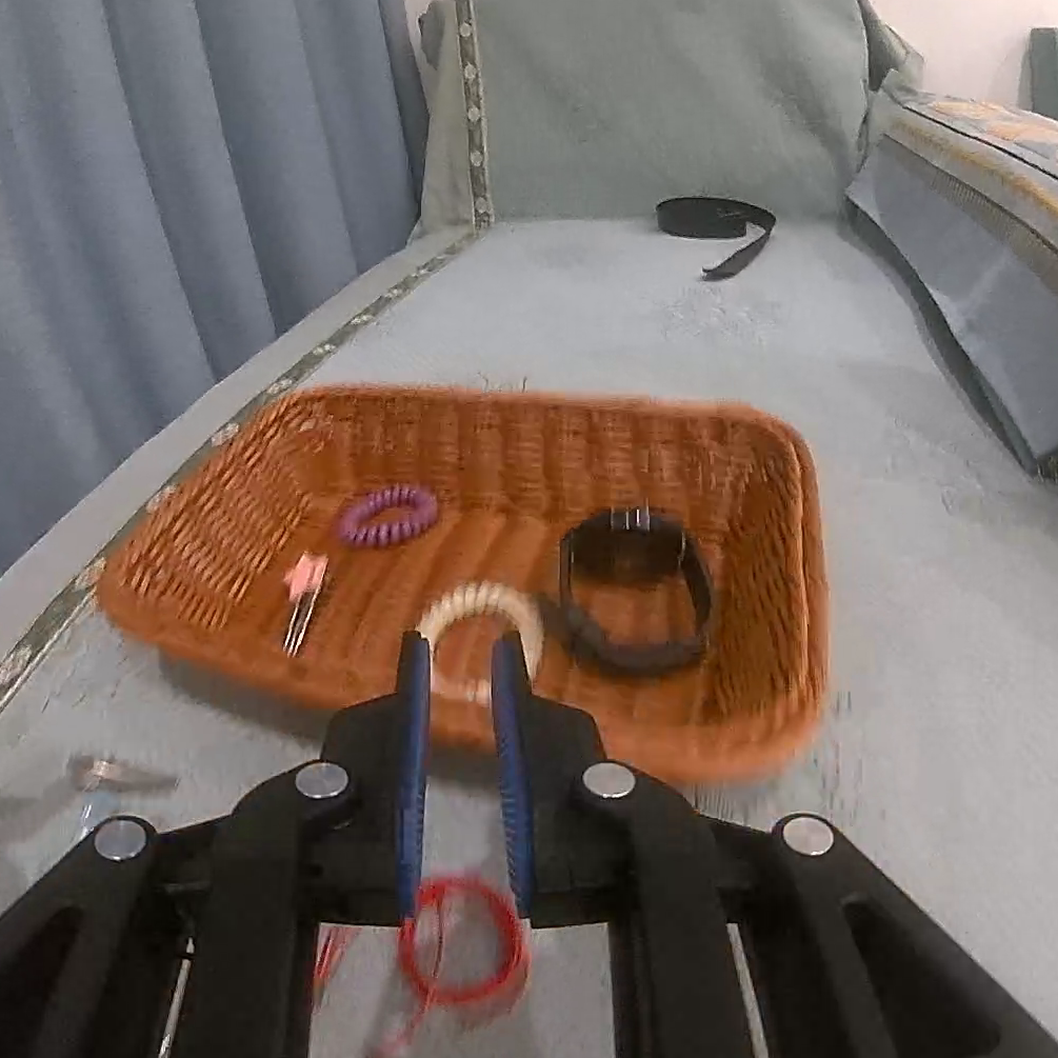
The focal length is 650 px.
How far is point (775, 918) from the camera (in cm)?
5.7
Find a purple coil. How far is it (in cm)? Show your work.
Location: (356, 531)
Endpoints: (337, 533), (436, 500)
Span in the image = √((436 - 337)² + (533 - 500)²) = 104 px
Real span ≈ 5.4 cm
Depth = focal length · real span / span in the image = 650 · 5.4 / 104 = 33.8 cm
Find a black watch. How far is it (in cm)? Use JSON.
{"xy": [619, 544], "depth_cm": 25.0}
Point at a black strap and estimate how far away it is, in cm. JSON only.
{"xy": [689, 217], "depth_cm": 83.2}
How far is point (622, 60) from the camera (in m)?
0.86
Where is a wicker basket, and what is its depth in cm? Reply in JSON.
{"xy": [514, 464], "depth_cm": 33.5}
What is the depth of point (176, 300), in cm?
65.5
